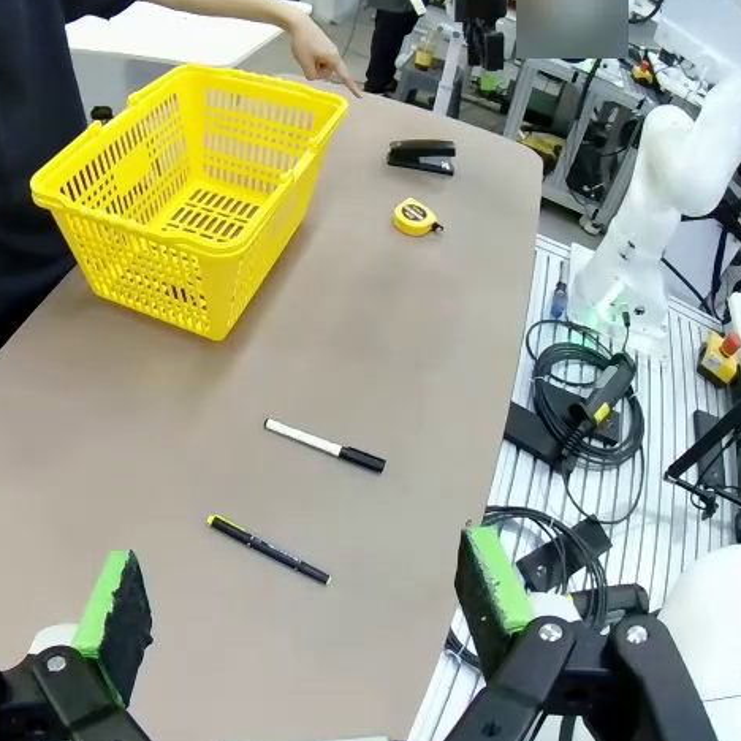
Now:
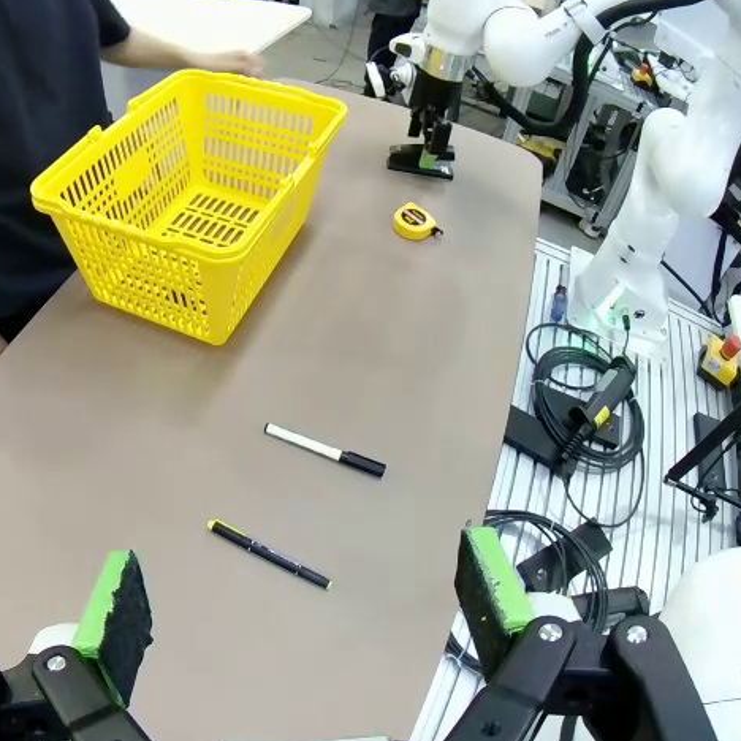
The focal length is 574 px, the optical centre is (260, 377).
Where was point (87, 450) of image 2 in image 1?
[87, 445]
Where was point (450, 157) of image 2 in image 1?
[450, 153]
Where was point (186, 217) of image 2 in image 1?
[185, 212]
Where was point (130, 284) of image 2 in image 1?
[130, 279]
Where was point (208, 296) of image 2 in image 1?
[208, 292]
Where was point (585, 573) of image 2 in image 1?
[584, 570]
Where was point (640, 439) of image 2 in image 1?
[640, 436]
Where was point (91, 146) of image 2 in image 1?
[91, 141]
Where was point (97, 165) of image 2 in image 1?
[97, 160]
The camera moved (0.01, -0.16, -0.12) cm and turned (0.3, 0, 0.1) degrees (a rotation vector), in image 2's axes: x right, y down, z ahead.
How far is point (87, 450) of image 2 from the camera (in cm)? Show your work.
Same point in image 1: (87, 445)
Lens distortion: small
Corrected for the turn = (87, 445) rotated by (-0.3, 0, -0.1) degrees = (87, 448)
Shift in y = 448 - 450 = -2 px, too small to triangulate
Depth ~ 59.9 cm
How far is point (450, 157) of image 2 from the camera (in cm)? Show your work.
Same point in image 1: (450, 153)
Lens distortion: too large to triangulate
Depth ~ 91.5 cm
